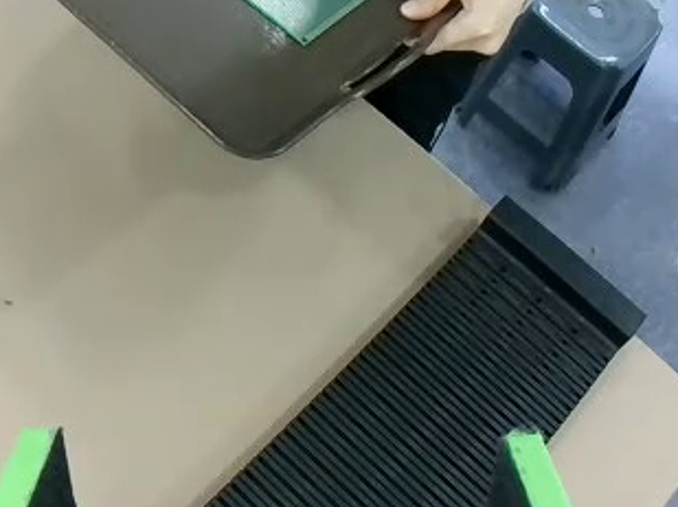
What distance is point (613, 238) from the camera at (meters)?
approx. 1.821 m
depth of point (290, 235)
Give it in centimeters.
approx. 75.1 cm
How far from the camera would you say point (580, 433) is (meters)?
approx. 0.699 m
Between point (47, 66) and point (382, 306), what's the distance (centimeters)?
approx. 44.1 cm
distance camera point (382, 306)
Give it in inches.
approx. 28.9 in
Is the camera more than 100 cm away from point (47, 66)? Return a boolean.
false
